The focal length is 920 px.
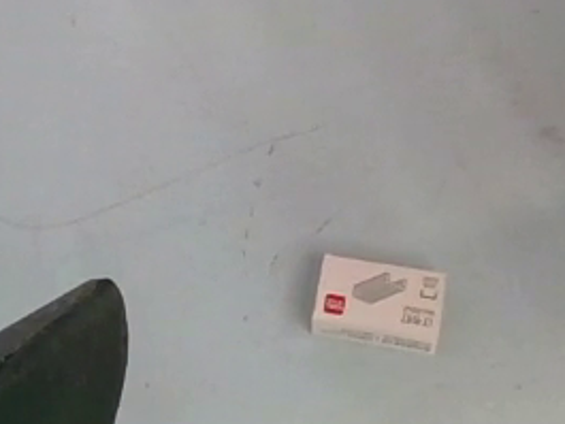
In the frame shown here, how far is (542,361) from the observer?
15.47 inches

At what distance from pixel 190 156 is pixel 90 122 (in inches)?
2.06

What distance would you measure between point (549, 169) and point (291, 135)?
0.127 meters

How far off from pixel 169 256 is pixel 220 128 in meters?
0.070

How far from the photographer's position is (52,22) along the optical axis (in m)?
0.481

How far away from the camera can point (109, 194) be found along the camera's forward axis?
17.17 inches

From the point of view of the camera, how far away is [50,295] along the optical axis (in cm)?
41.5

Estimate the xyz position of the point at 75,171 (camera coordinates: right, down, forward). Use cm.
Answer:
(-9.5, -1.9, 44.2)

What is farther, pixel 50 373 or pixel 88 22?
pixel 88 22

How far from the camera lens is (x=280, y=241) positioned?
423 mm

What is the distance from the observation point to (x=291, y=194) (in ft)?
1.420

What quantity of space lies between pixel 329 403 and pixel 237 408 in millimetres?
38

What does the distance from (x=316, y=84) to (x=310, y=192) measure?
6.1 cm

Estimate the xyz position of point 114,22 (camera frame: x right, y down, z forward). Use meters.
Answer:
(-0.085, -0.098, 0.480)

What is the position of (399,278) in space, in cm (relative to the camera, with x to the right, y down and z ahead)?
(5.2, 2.8, 39.5)

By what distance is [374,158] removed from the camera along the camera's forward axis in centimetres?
44.0

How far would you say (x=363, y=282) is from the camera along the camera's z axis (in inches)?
15.57

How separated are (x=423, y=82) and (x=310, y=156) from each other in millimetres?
72

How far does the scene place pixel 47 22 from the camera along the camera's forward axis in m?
0.481
